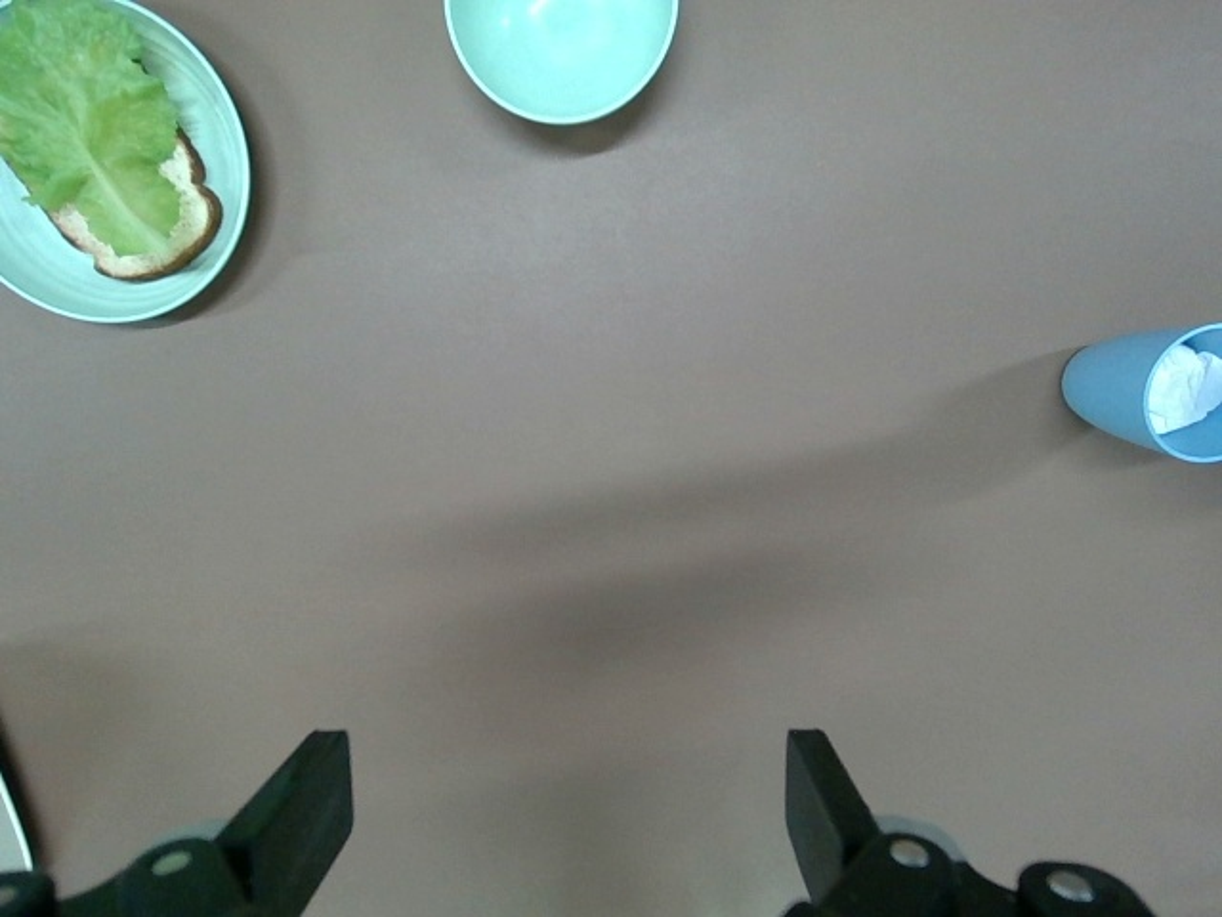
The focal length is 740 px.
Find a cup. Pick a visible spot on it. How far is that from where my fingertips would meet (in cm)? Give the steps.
Where the fingertips would meet: pixel (570, 746), depth ≈ 16.4 cm
Cup: pixel (1104, 381), depth ≈ 45.7 cm
Ahead = object depth - fingertip depth = 45.7 - 16.4 = 29.3 cm
Right of the fingertips ≈ 31.4 cm
Down from the fingertips ≈ -11.6 cm
Distance = √(ahead² + right² + down²) = √(29.3² + 31.4² + (-11.6)²) = 44.5 cm
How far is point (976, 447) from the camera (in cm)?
51.8
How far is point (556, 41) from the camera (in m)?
0.458
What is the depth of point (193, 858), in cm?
10.5
